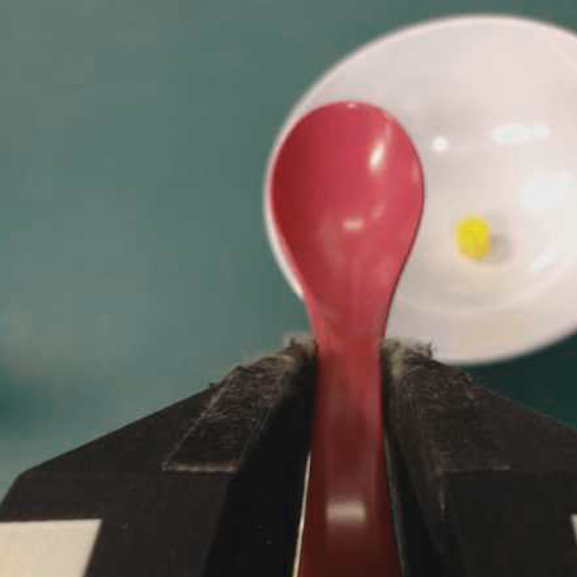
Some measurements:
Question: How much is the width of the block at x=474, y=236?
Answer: 0.015 meters

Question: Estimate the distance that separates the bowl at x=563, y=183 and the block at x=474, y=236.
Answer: 0.047 meters

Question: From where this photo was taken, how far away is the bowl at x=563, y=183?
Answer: 0.362 meters

